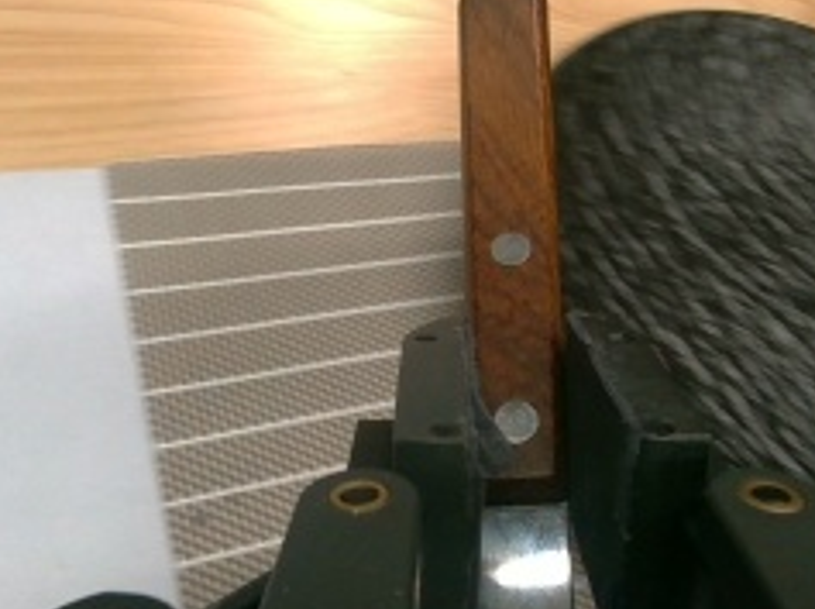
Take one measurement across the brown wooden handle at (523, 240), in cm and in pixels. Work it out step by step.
True size ≈ 1.2 cm
Edges: (469, 243), (555, 239)
Size in pixels = √((555 − 469)² + (243 − 239)²) = 86 px
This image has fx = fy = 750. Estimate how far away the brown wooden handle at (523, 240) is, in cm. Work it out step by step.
Depth = focal length × true size / size in pixels = 750 × 1.2 / 86 = 10.5 cm
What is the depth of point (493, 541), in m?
0.091
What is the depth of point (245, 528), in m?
0.156
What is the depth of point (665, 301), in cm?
19.6
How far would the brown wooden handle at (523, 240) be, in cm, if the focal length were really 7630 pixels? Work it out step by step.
Depth = focal length × true size / size in pixels = 7630 × 1.2 / 86 = 106.5 cm
